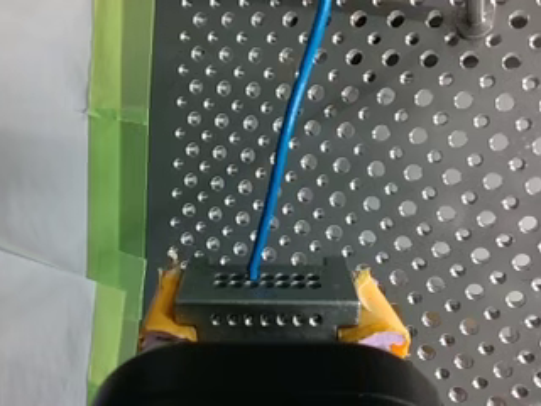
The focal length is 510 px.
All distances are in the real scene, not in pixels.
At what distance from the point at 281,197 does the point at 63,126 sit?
6.90 inches

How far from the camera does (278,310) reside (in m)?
0.12

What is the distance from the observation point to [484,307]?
0.28m

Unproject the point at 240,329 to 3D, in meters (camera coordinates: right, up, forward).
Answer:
(-0.007, -0.030, 0.119)

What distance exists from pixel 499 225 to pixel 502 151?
3.9cm

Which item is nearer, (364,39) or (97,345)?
(364,39)

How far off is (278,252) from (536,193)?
0.14 meters

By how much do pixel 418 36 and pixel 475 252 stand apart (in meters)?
0.12

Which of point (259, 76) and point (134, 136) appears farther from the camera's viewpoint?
point (134, 136)

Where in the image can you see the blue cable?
(284, 153)

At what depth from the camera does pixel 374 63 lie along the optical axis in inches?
11.20

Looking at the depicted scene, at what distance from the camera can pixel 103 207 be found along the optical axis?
0.36 metres

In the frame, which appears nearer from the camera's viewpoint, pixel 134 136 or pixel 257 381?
pixel 257 381

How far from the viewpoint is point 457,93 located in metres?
0.27

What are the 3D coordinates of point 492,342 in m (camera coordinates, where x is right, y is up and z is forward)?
(0.120, -0.075, 0.277)

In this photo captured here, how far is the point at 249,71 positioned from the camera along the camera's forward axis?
312 millimetres

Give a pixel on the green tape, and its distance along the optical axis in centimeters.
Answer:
(120, 170), 35.4 centimeters

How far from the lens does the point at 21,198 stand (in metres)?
0.39

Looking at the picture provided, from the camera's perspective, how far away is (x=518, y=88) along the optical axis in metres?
0.26

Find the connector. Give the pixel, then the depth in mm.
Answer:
[266,293], 119 mm
